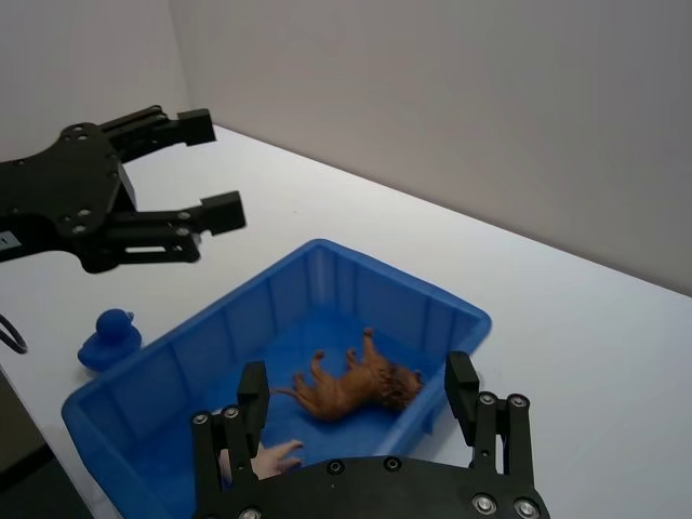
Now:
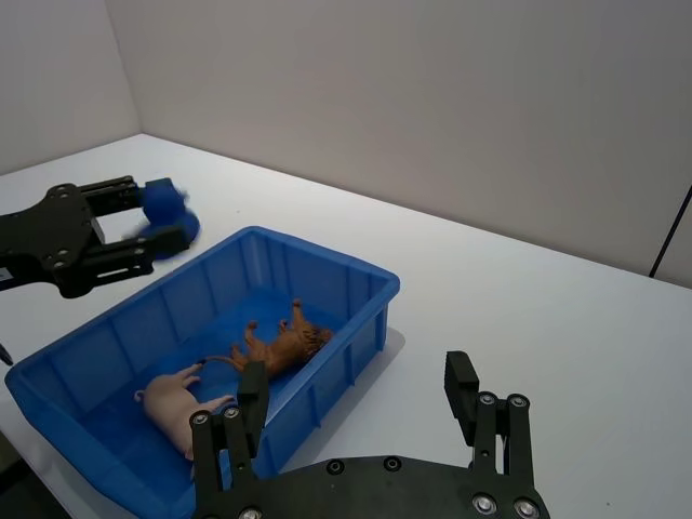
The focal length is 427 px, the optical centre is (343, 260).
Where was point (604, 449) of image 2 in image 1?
out of view
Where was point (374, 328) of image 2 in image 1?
hidden
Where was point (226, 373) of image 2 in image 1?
[289, 407]
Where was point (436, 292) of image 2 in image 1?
[518, 325]
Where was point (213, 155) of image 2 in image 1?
[270, 147]
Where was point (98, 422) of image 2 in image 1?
[153, 451]
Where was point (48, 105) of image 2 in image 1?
[108, 89]
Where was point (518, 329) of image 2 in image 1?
[618, 380]
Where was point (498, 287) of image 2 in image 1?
[591, 324]
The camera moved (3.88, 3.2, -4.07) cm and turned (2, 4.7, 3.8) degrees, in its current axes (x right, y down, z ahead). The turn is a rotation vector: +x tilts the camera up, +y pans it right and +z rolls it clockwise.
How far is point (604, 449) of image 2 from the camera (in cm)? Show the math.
In image 1: out of view, so can't triangulate
Depth by eye ≈ 30.2 cm
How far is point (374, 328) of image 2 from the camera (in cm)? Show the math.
In image 1: hidden, so can't triangulate
Depth by eye ≈ 35.9 cm
